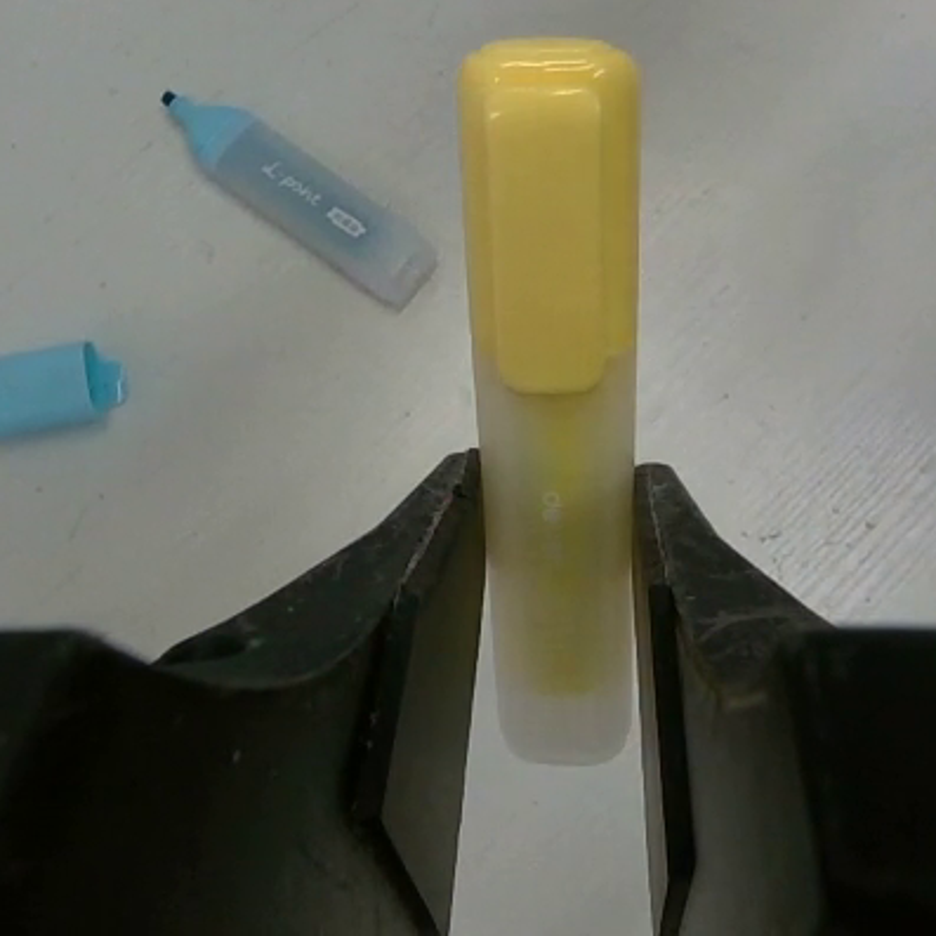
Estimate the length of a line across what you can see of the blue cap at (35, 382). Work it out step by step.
Real size ≈ 2.4 cm
Endpoints: (29, 352), (45, 431)
Apparent size = √((45 − 29)² + (431 − 352)²) = 81 px
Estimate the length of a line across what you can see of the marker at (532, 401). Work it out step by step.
Real size ≈ 2.3 cm
Endpoints: (477, 401), (633, 401)
Apparent size = 633 − 477 = 156 px
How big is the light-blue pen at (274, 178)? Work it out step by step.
Real size ≈ 10.3 cm
Endpoints: (162, 101), (424, 282)
Apparent size = √((424 − 162)² + (282 − 101)²) = 318 px
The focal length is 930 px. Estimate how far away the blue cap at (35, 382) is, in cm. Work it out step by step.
Distance = focal length × real size / apparent size = 930 × 2.4 / 81 = 27.6 cm
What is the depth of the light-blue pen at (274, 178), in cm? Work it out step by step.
Distance = focal length × real size / apparent size = 930 × 10.3 / 318 = 30.1 cm
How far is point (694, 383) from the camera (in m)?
0.30
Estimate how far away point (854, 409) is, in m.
0.31
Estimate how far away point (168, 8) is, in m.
0.31
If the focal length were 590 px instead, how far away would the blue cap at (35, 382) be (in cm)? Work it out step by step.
Distance = focal length × real size / apparent size = 590 × 2.4 / 81 = 17.5 cm
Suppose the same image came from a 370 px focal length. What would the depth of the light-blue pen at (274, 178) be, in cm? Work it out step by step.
Distance = focal length × real size / apparent size = 370 × 10.3 / 318 = 12.0 cm
